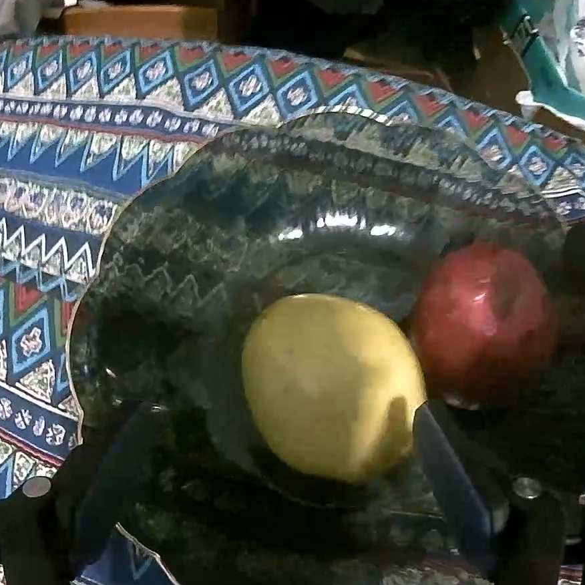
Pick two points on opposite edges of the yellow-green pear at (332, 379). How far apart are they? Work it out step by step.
Real size: about 6.5 cm
Opposite edges: (314, 475), (348, 299)
Size in the image = sqrt((348 - 314)^2 + (475 - 299)^2) = 179 px
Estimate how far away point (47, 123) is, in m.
0.253
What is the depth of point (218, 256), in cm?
22.3
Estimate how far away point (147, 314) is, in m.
0.190
